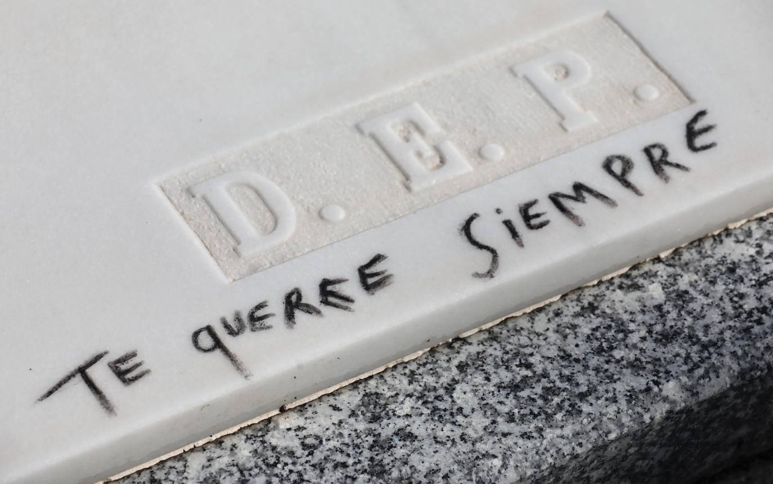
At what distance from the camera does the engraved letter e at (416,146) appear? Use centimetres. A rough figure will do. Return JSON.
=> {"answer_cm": 80}
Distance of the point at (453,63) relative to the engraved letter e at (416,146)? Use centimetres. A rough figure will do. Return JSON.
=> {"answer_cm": 7}
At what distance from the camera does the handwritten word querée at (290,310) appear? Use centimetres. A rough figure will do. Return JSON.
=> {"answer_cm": 74}
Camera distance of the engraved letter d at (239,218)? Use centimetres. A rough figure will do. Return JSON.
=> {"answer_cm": 77}
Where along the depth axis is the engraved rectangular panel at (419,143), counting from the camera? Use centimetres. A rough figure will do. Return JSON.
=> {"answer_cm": 80}
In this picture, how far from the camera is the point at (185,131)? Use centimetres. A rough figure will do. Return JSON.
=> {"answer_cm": 82}
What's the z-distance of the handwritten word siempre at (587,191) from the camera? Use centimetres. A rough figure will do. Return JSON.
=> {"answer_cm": 78}
